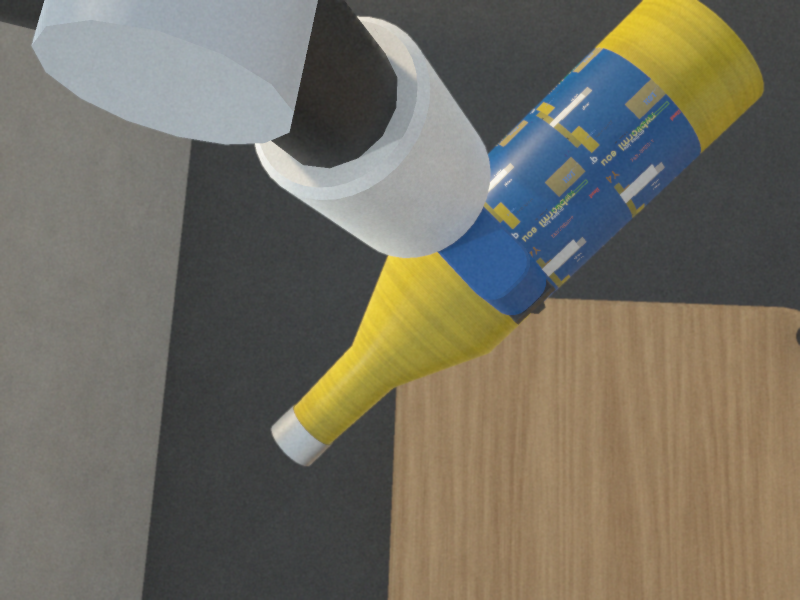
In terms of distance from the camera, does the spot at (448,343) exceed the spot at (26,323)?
nope
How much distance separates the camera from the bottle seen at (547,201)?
around 36.8 cm
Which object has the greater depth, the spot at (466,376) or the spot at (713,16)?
the spot at (466,376)
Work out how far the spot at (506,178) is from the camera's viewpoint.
around 37.5 cm
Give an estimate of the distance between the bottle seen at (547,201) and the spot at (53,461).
around 67.7 cm
